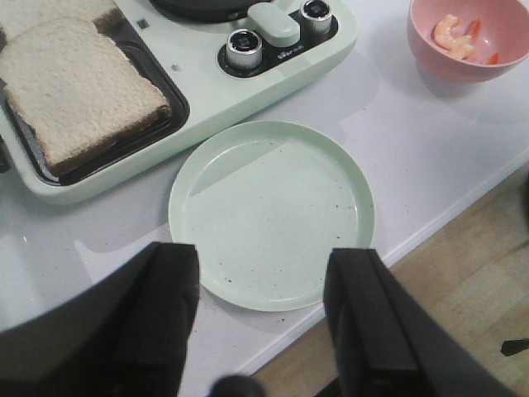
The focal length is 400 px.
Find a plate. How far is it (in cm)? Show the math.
Pixel: (269, 196)
Endpoints: (204, 286), (332, 141)
Span in pixels = √((332 − 204)² + (286 − 141)²) = 193 px
Physical span ≈ 18.2 cm
Depth = focal length × physical span ÷ span in pixels = 400 × 18.2 ÷ 193 = 37.7 cm
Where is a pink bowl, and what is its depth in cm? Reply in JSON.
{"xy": [504, 35], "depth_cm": 46.0}
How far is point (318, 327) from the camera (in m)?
0.341
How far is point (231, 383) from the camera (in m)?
0.314
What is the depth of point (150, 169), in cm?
39.8
